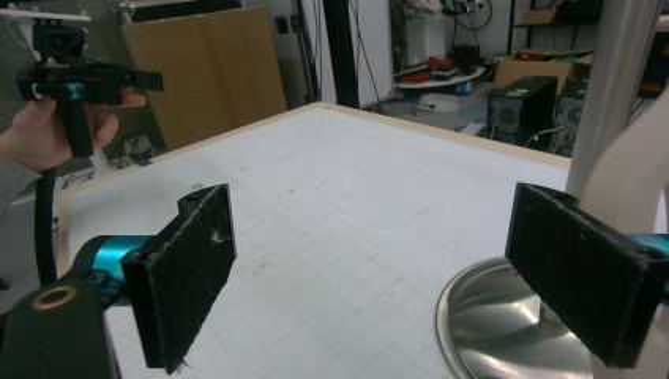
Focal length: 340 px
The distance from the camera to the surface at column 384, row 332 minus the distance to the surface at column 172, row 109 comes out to -164.1 cm.
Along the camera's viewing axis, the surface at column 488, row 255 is 29.8 cm out.
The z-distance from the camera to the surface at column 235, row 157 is 59.8 cm.
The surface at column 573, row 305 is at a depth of 7.0 cm.
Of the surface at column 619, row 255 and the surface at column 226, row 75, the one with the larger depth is the surface at column 226, row 75.
